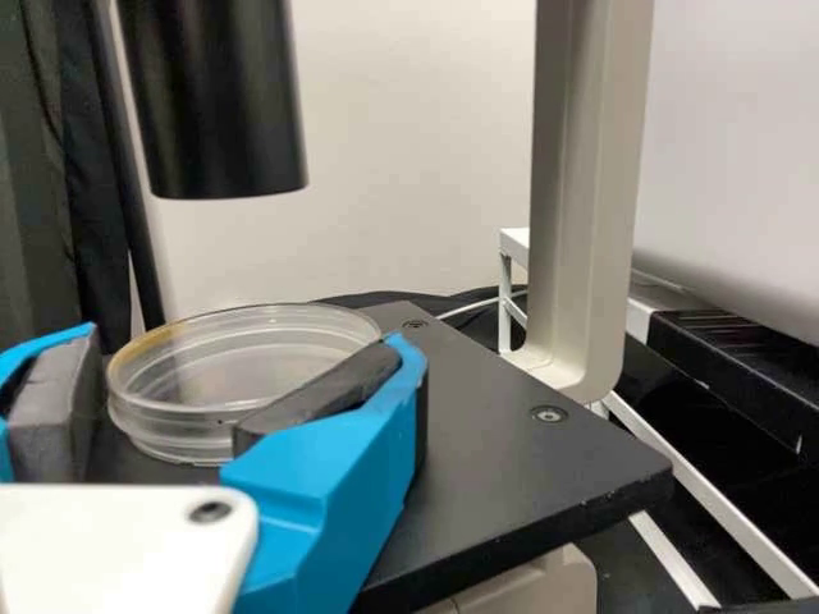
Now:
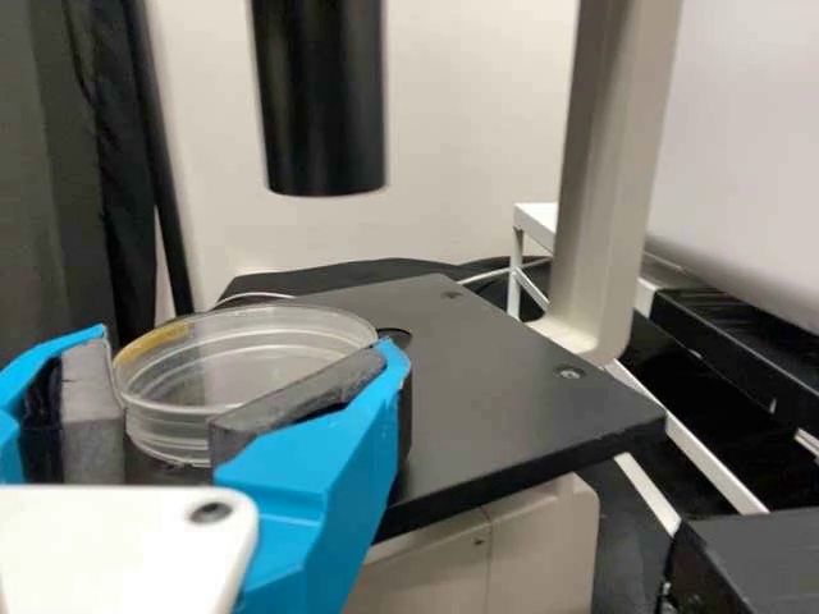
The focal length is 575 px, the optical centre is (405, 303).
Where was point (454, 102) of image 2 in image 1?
[437, 132]
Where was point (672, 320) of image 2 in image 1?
[672, 346]
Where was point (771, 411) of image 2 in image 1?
[796, 450]
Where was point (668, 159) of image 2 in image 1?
[657, 168]
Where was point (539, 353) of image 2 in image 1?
[516, 389]
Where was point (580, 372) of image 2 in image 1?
[561, 413]
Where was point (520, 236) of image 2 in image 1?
[507, 263]
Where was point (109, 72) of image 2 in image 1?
[77, 110]
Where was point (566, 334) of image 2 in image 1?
[546, 366]
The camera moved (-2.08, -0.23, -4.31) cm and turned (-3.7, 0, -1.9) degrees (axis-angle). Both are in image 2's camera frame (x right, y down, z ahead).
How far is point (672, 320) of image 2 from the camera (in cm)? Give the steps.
Match in image 1: (672, 346)
Lens distortion: small
Without the rotation = (672, 346) rotated by (3.7, 0, 1.9) degrees = (670, 318)
Shift in x = 670 - 672 = -2 px, too small to triangulate
Estimated depth ≈ 39.4 cm
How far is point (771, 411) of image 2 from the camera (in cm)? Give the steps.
Match in image 1: (796, 450)
Lens distortion: small
Without the rotation = (796, 450) rotated by (3.7, 0, 1.9) degrees = (786, 424)
Shift in x = 786 - 771 = 15 px
Pixels from centre = 786 - 405 = 381 px
Depth = (focal length · move right - pixels from centre · move ahead) / shift = (575 · (-2.08) - 381 · (-4.31)) / 15 = (-1196 - (-1642.11)) / 15 = 446.11 / 15 = 29.7 cm
